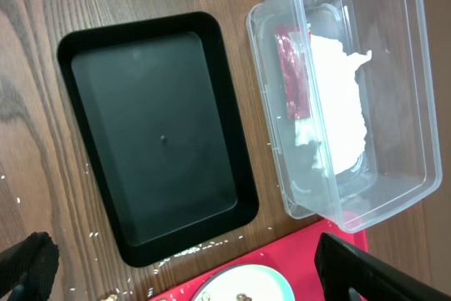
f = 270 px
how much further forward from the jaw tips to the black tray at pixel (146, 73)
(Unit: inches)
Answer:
11.0 inches
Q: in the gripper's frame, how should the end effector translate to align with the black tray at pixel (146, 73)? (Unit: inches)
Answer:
left 2.0 inches / up 0.4 inches
